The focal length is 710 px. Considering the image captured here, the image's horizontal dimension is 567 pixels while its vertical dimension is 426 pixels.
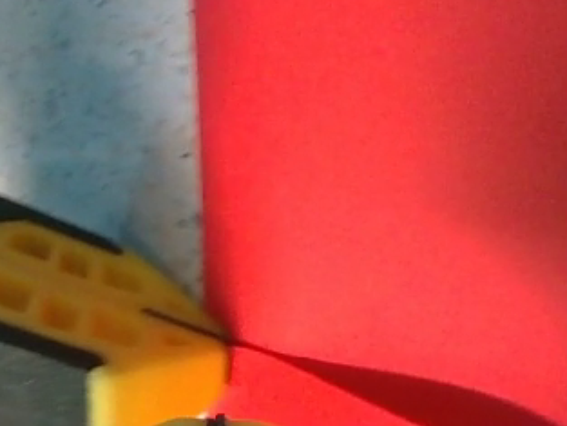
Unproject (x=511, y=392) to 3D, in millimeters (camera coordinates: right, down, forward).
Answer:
(38, 30, 125)

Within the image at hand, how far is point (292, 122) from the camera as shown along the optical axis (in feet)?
0.485

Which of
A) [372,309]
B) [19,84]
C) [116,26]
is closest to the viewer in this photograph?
[372,309]

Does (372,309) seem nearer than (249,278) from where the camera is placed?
Yes

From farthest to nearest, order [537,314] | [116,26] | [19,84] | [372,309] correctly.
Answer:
[19,84] → [116,26] → [372,309] → [537,314]

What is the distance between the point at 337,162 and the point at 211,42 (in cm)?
4.4

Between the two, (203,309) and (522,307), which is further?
(203,309)

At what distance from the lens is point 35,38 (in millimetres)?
213

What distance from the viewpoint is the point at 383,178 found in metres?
0.135

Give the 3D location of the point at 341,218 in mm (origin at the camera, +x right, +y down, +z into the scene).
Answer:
(11, 1, 143)

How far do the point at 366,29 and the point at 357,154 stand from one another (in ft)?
0.077

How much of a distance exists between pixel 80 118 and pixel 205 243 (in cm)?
6.1

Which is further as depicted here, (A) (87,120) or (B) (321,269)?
(A) (87,120)

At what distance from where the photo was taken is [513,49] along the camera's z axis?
11.6 centimetres

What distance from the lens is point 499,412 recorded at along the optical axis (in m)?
0.126

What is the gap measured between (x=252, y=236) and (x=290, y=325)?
2.1cm

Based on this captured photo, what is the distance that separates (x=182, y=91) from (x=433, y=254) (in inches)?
2.93

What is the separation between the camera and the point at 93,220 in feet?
0.666

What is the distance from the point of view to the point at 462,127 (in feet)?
0.406

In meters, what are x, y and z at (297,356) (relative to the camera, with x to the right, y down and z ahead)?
(0.003, 0.031, 0.156)

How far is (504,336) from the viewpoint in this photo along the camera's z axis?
12.4 cm

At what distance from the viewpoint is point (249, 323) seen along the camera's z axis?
165 millimetres

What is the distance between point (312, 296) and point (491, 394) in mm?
41
